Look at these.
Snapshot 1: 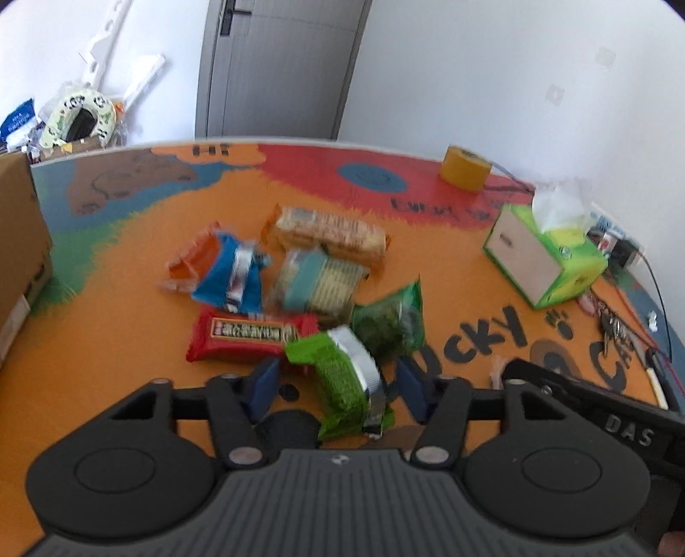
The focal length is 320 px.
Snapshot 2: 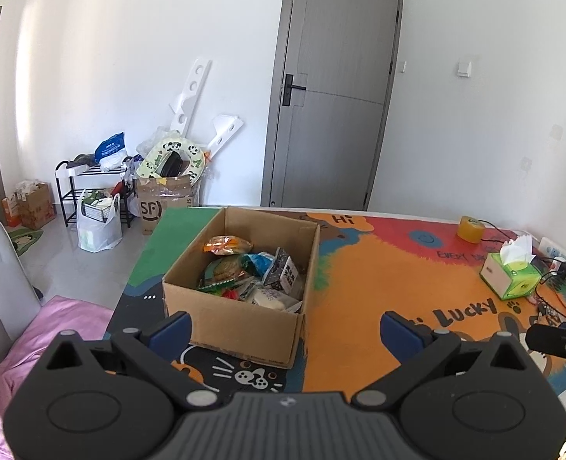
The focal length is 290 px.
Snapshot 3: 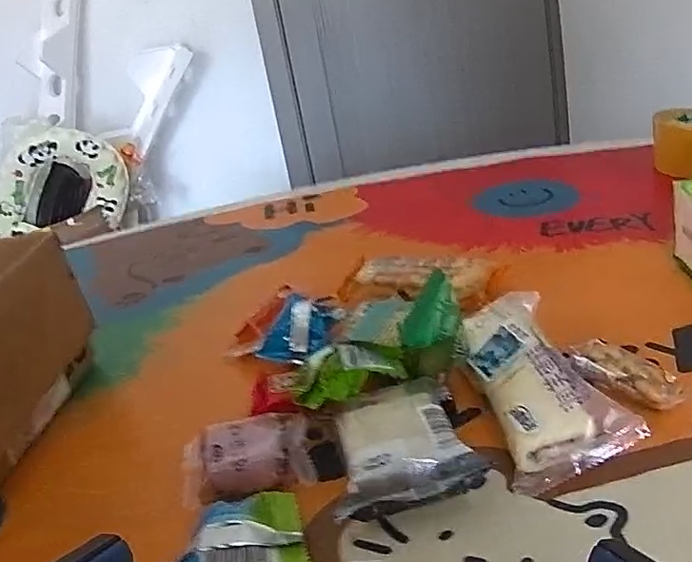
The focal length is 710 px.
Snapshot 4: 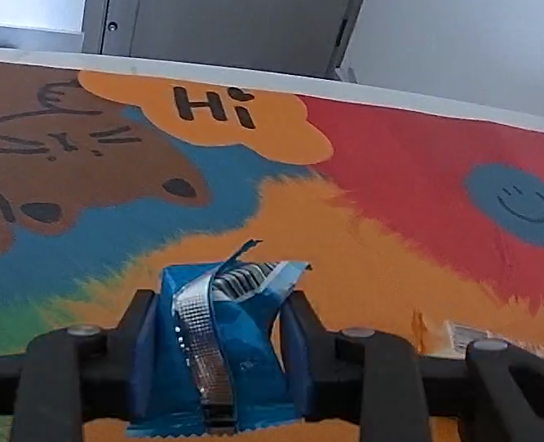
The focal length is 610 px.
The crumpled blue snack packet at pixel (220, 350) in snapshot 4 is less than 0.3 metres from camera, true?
yes
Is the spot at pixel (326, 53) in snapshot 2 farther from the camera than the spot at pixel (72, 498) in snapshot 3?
yes
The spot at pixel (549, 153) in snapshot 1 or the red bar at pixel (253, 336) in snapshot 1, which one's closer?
the red bar at pixel (253, 336) in snapshot 1
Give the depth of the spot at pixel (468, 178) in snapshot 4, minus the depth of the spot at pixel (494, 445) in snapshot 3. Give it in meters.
0.065 metres
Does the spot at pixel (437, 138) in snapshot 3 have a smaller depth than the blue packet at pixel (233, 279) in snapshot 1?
no
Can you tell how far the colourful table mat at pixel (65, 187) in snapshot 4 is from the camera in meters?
0.282 metres
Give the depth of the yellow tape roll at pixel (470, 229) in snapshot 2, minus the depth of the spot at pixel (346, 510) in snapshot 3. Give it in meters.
0.384 metres
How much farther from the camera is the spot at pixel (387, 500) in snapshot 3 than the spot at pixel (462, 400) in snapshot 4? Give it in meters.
0.188 metres
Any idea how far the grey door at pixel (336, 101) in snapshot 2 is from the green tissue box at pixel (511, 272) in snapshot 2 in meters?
1.737 metres
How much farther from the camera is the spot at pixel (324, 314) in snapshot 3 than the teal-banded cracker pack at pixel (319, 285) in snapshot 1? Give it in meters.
0.224 metres
